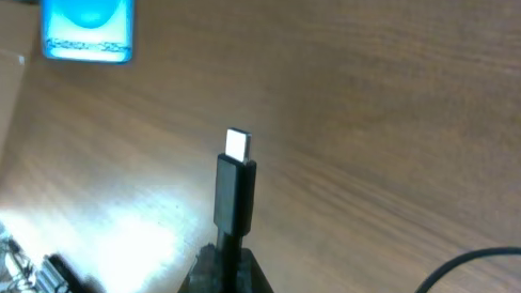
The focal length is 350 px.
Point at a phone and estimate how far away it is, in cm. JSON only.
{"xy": [87, 8], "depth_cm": 29.0}
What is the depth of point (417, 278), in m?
0.313
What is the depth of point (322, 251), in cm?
36.7
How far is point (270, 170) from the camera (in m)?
0.416
